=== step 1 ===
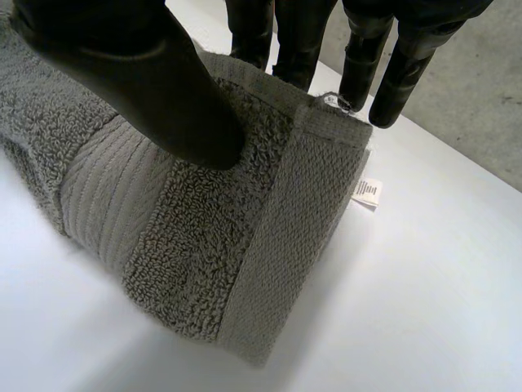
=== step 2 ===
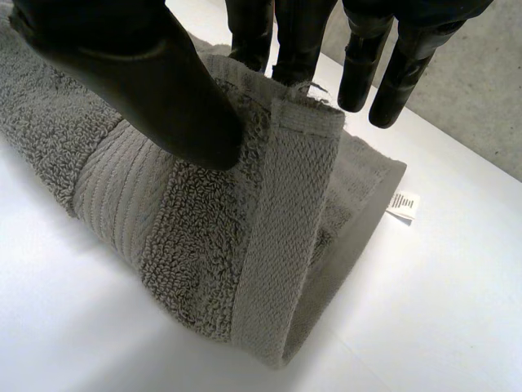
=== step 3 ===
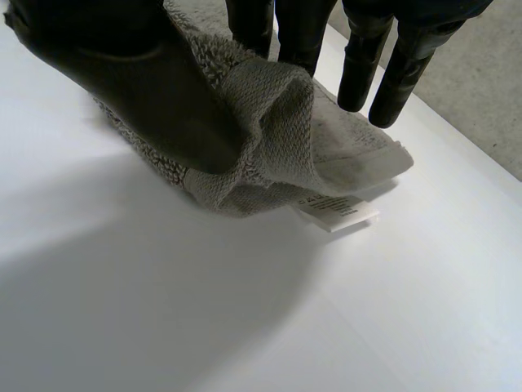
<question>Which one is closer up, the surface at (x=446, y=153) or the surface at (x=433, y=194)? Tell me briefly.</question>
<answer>Closer: the surface at (x=433, y=194)</answer>
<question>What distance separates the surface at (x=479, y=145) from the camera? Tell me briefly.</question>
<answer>Roughly 21.2 in.</answer>
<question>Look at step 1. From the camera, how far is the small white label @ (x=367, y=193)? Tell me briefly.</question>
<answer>Approximately 12.2 in.</answer>
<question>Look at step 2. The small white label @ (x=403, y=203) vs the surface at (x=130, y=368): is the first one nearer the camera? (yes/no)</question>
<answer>No.</answer>
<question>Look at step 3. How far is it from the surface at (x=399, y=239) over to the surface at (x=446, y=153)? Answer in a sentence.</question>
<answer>It comes to 9.5 in.</answer>
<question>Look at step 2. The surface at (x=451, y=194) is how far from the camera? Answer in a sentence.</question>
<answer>Its depth is about 14.4 in.</answer>
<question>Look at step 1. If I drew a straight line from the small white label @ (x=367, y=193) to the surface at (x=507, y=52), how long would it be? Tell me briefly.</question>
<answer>Around 15.9 in.</answer>
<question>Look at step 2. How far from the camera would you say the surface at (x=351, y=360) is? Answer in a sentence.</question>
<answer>The camera is 6.7 in from the surface at (x=351, y=360).</answer>
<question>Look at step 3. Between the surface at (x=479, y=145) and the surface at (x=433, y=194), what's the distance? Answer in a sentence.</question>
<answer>The distance is about 14.8 in.</answer>
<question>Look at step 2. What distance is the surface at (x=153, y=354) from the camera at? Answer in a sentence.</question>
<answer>It's roughly 5.4 in from the lens.</answer>
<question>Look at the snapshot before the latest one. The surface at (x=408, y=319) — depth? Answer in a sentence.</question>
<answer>It's about 8.0 in away.</answer>
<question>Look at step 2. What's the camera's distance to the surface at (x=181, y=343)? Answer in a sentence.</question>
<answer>Its depth is about 5.7 in.</answer>
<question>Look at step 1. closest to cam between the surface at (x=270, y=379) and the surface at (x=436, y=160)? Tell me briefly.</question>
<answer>Closer: the surface at (x=270, y=379)</answer>
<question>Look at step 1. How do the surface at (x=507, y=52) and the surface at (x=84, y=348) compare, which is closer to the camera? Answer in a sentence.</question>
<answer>The surface at (x=84, y=348) sits closer.</answer>
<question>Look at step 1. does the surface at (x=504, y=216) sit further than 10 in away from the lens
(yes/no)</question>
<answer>Yes.</answer>
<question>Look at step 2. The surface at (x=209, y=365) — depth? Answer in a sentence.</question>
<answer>The camera is 5.6 in from the surface at (x=209, y=365).</answer>
